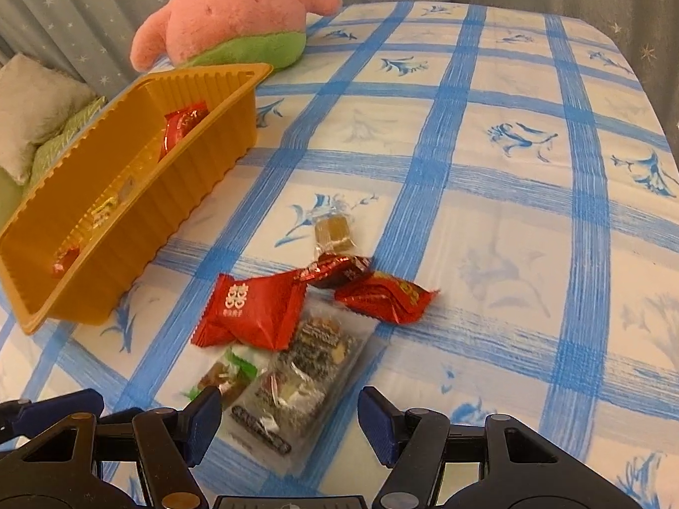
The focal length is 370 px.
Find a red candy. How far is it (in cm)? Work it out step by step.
Pixel: (255, 312)
Opposite edges: (247, 343), (250, 278)
Size in the image = sqrt((250 - 247)^2 + (343 - 278)^2) = 65 px
Real size: about 3.5 cm
Depth = focal length * real size / size in the image = 370 * 3.5 / 65 = 19.9 cm
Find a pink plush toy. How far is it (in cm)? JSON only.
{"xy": [228, 13], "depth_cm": 28.9}
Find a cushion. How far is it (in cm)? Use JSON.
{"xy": [26, 102], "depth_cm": 85.6}
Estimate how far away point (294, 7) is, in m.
0.315
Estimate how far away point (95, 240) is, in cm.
21.1
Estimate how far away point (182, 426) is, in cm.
9.5
